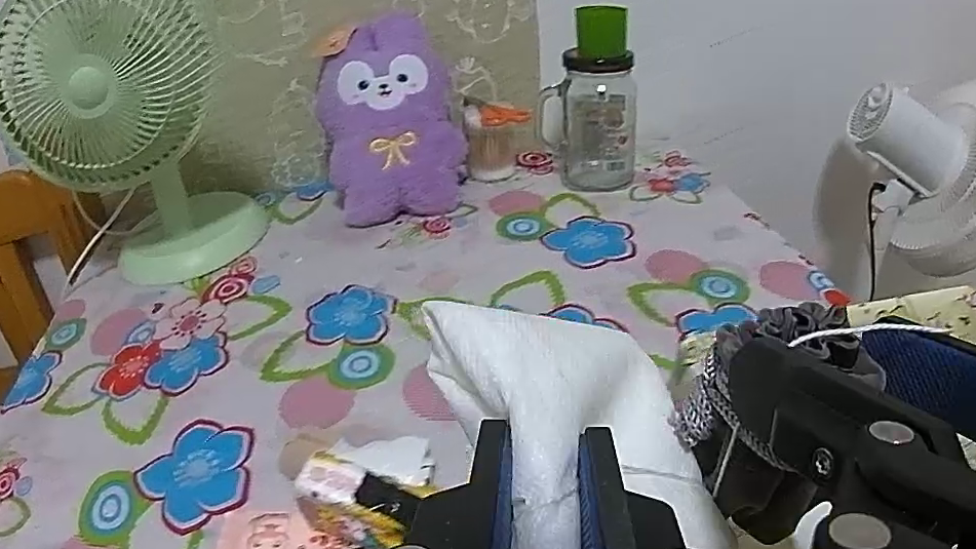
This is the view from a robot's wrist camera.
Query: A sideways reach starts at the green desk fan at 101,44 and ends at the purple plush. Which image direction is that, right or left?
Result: right
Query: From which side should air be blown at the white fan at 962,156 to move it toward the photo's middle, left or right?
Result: right
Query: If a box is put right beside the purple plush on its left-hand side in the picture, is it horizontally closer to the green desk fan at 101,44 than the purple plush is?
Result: yes
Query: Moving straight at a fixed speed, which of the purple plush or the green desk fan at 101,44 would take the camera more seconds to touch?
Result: the purple plush
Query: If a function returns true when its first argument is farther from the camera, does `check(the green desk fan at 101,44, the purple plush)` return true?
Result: no
